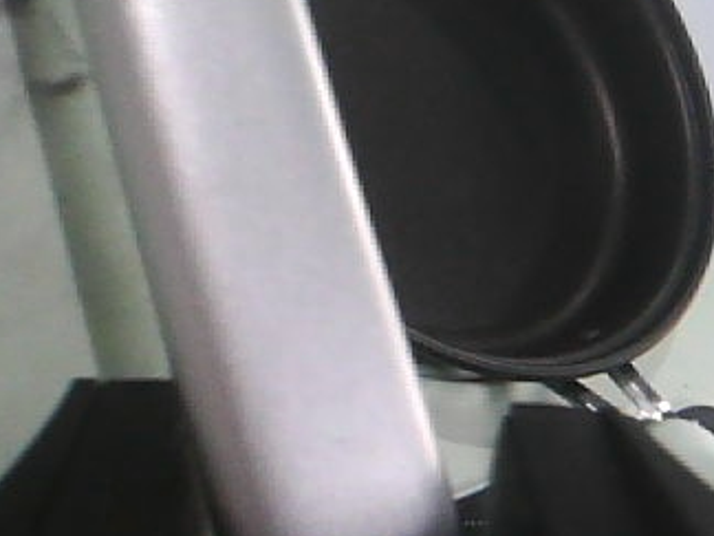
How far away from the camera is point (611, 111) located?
29.8 centimetres

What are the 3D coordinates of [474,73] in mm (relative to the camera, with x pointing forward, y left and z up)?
(277, -30, 50)

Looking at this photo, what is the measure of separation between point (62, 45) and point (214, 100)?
0.047 m

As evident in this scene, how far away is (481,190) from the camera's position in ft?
0.856

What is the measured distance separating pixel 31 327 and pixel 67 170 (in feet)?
0.064

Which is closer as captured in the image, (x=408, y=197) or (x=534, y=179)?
(x=408, y=197)

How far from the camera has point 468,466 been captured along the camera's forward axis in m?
0.226

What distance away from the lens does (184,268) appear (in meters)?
0.091

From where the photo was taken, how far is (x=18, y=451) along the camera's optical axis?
0.116 m

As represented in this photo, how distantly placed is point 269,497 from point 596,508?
29mm

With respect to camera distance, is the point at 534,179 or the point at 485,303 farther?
the point at 534,179

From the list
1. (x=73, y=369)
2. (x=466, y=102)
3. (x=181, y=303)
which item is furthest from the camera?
(x=466, y=102)

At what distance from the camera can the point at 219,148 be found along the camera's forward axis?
9.3cm

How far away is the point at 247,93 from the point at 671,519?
5.1 cm

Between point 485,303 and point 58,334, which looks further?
point 485,303

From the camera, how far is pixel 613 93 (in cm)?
30.1

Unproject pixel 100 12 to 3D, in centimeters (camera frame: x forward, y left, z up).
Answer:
(9.5, 2.3, 2.3)

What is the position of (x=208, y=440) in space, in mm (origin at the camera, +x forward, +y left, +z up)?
(90, 12, -14)

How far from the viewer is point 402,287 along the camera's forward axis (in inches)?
9.18

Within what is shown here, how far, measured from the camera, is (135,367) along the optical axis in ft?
0.411

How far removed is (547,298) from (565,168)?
4.2cm

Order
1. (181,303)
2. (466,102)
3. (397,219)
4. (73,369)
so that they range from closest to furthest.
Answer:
(181,303) < (73,369) < (397,219) < (466,102)

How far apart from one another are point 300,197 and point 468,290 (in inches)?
6.04
